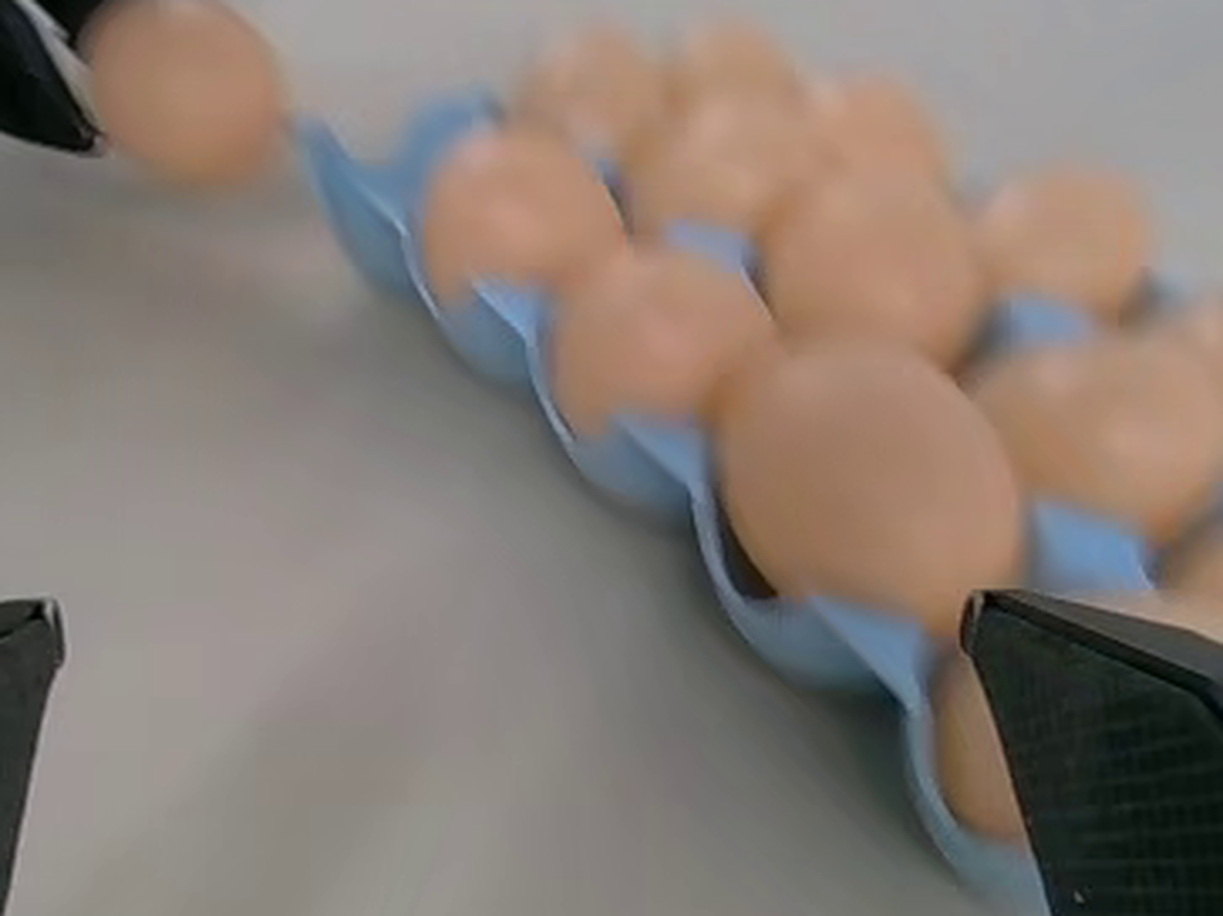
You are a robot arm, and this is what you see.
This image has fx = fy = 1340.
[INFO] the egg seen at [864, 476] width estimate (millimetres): 49
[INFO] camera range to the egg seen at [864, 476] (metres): 0.201
